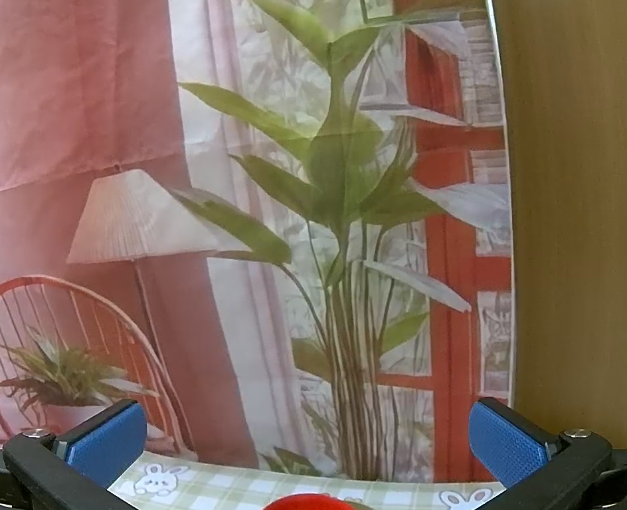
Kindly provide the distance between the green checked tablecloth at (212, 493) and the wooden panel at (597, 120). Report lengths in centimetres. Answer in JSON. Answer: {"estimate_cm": 74.1}
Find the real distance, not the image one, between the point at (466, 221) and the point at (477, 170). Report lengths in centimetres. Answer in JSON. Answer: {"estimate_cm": 6.5}
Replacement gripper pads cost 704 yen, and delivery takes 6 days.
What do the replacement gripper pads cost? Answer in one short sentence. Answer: The replacement gripper pads cost 704 yen.
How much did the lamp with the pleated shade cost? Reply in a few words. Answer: Can't tell from the photo.
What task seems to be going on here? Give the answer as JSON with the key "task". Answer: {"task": "a gripper with open jaws seems to be approaching a red object on a table"}
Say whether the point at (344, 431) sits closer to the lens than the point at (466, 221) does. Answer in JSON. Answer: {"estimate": false}
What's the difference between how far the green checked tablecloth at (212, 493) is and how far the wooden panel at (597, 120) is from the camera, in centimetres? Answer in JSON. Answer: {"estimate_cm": 15.1}
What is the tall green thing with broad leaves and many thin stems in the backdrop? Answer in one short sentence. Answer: It is a tall leafy plant.
